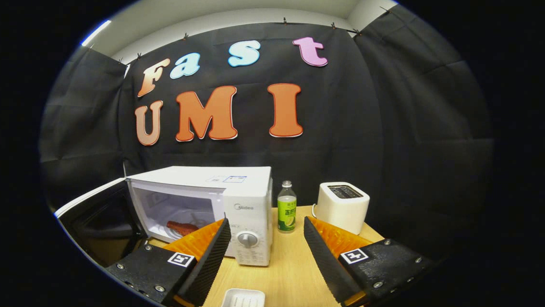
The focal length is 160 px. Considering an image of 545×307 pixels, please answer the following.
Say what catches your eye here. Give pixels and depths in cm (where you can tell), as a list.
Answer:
- wooden table [291,273]
- white toaster [342,206]: 36.9 cm
- green-labelled bottle [286,207]: 45.5 cm
- white microwave [248,194]: 26.9 cm
- white tray [242,304]

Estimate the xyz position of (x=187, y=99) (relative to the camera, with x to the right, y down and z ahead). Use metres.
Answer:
(-0.486, -0.356, 0.739)

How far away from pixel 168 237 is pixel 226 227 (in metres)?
0.392

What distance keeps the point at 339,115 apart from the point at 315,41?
0.624 metres

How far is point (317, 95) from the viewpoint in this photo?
75.5 centimetres

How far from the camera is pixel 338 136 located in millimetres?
756

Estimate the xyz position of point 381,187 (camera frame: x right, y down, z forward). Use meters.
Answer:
(0.637, 0.225, 0.714)

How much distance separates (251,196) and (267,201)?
39 millimetres

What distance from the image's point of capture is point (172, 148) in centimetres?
75.4

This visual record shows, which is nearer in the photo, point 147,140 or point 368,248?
point 368,248

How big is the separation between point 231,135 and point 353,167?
0.675 m

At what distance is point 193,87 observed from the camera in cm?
73.9

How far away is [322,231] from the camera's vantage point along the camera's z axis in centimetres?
11.3

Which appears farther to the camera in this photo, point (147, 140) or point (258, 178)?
point (147, 140)

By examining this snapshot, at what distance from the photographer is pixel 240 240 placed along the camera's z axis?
0.868 ft

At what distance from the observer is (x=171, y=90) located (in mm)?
737

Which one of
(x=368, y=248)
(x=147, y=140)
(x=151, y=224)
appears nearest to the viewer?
(x=368, y=248)

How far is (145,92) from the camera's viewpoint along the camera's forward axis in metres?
0.736
